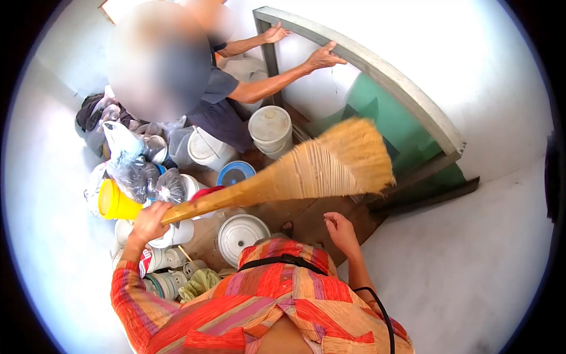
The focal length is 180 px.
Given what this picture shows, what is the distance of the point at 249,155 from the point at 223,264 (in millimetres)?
958

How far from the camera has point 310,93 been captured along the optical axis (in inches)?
42.93

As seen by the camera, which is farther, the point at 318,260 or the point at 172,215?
the point at 318,260

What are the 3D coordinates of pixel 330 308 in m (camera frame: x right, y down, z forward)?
(0.070, 0.191, 0.207)

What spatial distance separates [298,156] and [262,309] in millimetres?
338

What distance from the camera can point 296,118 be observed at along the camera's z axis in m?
1.545

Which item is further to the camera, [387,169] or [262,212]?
[262,212]

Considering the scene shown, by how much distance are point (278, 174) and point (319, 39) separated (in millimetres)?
483

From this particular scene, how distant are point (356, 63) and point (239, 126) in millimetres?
784

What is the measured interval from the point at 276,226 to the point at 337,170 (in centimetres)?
104.3

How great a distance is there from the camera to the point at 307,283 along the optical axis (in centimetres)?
27.5

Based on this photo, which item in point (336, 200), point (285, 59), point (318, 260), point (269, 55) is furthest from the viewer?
point (336, 200)

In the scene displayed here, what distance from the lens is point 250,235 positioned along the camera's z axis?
3.725 ft

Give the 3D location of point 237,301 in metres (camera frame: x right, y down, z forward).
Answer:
(-0.064, 0.175, 0.207)

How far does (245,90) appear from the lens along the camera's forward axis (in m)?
0.549

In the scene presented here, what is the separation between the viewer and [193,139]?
1.254m

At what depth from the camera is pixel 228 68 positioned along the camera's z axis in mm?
1207

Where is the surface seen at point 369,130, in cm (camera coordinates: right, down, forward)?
(23.5, -12.7, 44.0)

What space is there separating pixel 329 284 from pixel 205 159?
1203mm

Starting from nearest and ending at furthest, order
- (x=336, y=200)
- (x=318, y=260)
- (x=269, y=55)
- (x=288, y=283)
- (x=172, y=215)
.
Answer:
(x=288, y=283) → (x=172, y=215) → (x=318, y=260) → (x=269, y=55) → (x=336, y=200)

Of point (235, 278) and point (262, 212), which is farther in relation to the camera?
point (262, 212)

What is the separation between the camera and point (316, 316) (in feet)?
0.613

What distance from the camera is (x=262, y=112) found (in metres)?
1.220
